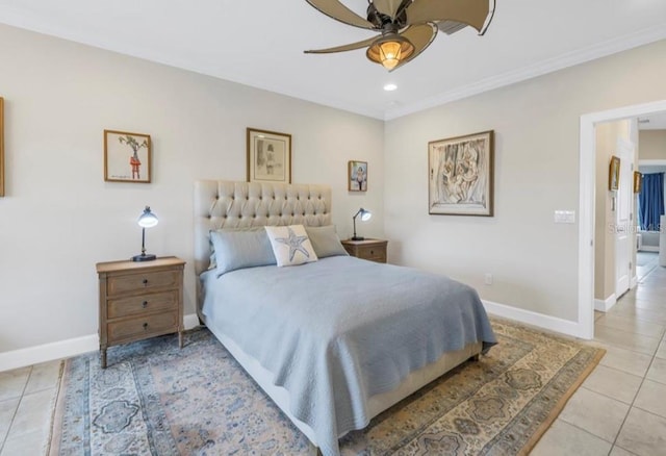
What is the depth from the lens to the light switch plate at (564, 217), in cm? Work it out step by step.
Opposite edges: (554, 216), (575, 217)
Physical size across the line of sight ~ 20.7 cm
Size in the image = sqrt((575 - 554)**2 + (217 - 216)**2) = 21 px
Focal length ~ 320 px
Depth = focal length * physical size / size in the image = 320 * 20.7 / 21 = 315.4 cm
